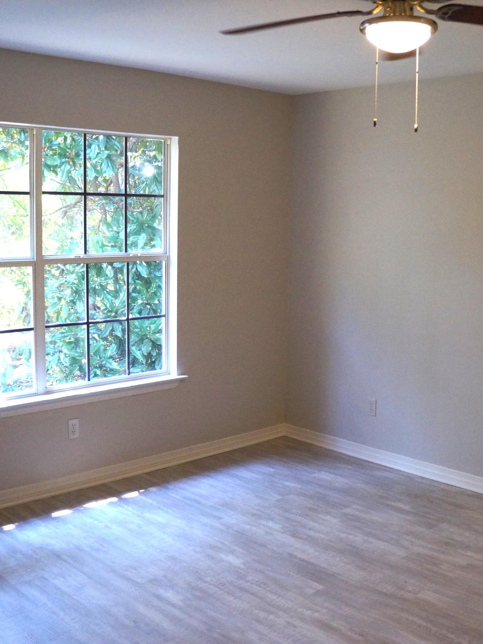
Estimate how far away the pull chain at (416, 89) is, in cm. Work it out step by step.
Endpoints: (417, 47), (416, 132)
Real span ≈ 28.5 cm
Apparent span = √((417 − 416)² + (132 − 47)²) = 85 px
Focal length ≈ 730 px
Depth = focal length × real span ÷ apparent span = 730 × 28.5 ÷ 85 = 244.8 cm
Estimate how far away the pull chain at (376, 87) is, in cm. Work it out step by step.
Endpoints: (376, 47), (375, 126)
Real span ≈ 25.1 cm
Apparent span = √((376 − 375)² + (126 − 47)²) = 79 px
Depth = focal length × real span ÷ apparent span = 730 × 25.1 ÷ 79 = 231.9 cm
